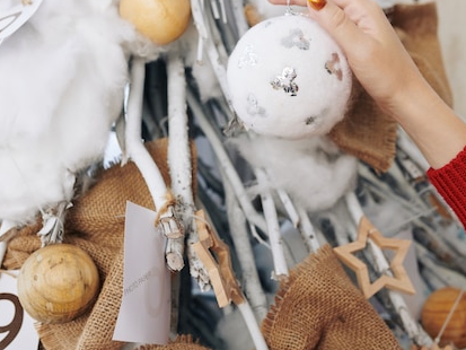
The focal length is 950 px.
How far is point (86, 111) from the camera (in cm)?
79.1
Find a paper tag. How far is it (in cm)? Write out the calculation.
Position in the image: (143, 281)
Endpoints: (142, 207), (144, 342)
Size in pixels = sqrt((144 - 142)^2 + (342 - 207)^2) = 135 px
Actual size: about 10.6 cm
Depth = focal length * actual size / size in pixels = 950 * 10.6 / 135 = 74.6 cm
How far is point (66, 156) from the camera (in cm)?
78.5
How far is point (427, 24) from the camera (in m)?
1.003
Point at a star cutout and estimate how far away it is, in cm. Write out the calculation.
Position in the image: (214, 267)
Endpoints: (196, 211), (237, 304)
Size in pixels = sqrt((237 - 196)^2 + (304 - 211)^2) = 102 px
Actual size: about 8.1 cm
Depth = focal length * actual size / size in pixels = 950 * 8.1 / 102 = 75.4 cm
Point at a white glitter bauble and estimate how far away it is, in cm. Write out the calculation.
Position in the image: (289, 78)
Endpoints: (246, 32), (333, 125)
Size in pixels = sqrt((333 - 246)^2 + (125 - 32)^2) = 127 px
Actual size: about 9.9 cm
Depth = focal length * actual size / size in pixels = 950 * 9.9 / 127 = 74.1 cm
